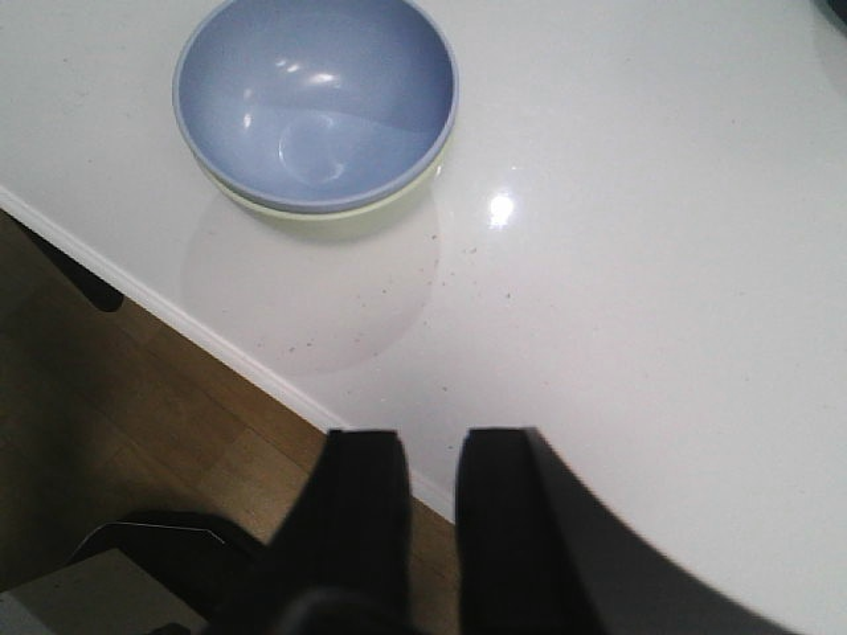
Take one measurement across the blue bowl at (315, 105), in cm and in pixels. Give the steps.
Physical size ≈ 13.2 cm
Edge pixels: (175, 107), (455, 107)
Apparent size = 455 - 175 = 280 px
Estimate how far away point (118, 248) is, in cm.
36.1
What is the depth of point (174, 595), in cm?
89.2
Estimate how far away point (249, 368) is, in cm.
33.1
